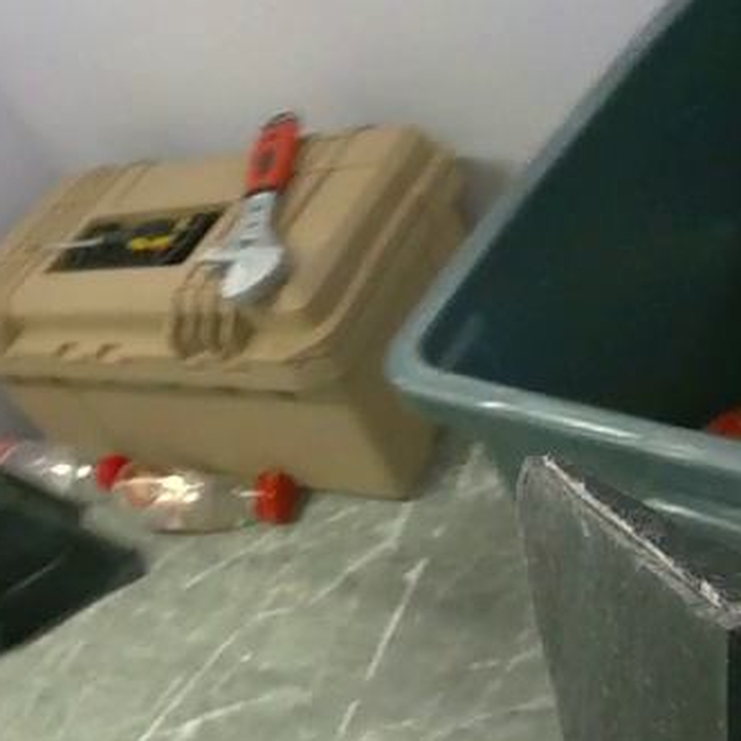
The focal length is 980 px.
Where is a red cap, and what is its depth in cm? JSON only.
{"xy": [275, 490], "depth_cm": 76.8}
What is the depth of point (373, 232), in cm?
67.0
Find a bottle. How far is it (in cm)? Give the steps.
Pixel: (183, 501)
Edges: (108, 490), (294, 509)
Size in the image = sqrt((294 - 108)**2 + (509 - 490)**2) = 187 px
Real size ~ 15.9 cm
Depth = focal length * real size / size in the image = 980 * 15.9 / 187 = 83.3 cm
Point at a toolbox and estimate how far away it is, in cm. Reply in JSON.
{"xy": [156, 373], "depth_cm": 72.1}
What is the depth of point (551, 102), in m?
0.717
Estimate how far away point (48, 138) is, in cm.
105.5
